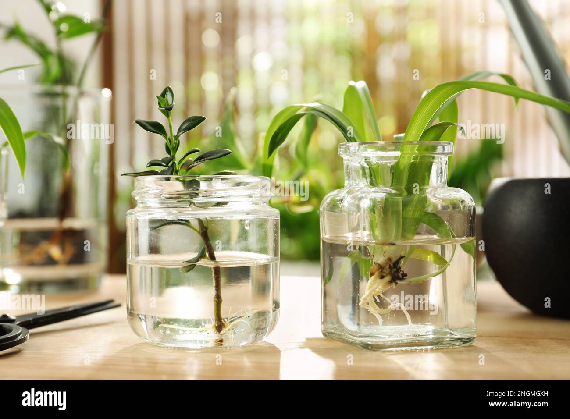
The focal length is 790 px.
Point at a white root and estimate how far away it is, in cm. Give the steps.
Location: (378, 292)
Endpoints: (370, 271), (408, 325)
Size in pixels = √((408 - 370)² + (325 - 271)²) = 66 px
True size ≈ 3.3 cm
Distance from the camera = focal length × true size / size in pixels = 790 × 3.3 / 66 = 39.5 cm
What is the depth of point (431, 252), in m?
0.411
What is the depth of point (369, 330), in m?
0.407
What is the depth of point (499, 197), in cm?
50.7
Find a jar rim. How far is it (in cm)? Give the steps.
Location: (395, 149)
Endpoints: (338, 149), (452, 147)
Size in pixels = √((452 - 338)² + (149 - 147)²) = 114 px
True size ≈ 6.0 cm
Distance from the camera = focal length × true size / size in pixels = 790 × 6.0 / 114 = 41.6 cm
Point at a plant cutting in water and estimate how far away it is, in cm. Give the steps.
Location: (191, 184)
Endpoints: (163, 90), (222, 341)
Size in pixels = √((222 - 163)² + (341 - 90)²) = 258 px
True size ≈ 13.2 cm
Distance from the camera = focal length × true size / size in pixels = 790 × 13.2 / 258 = 40.4 cm
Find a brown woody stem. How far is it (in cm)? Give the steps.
Location: (216, 282)
Endpoints: (201, 220), (222, 342)
Size in pixels = √((222 - 201)² + (342 - 220)²) = 124 px
True size ≈ 6.3 cm
Distance from the camera = focal length × true size / size in pixels = 790 × 6.3 / 124 = 40.1 cm
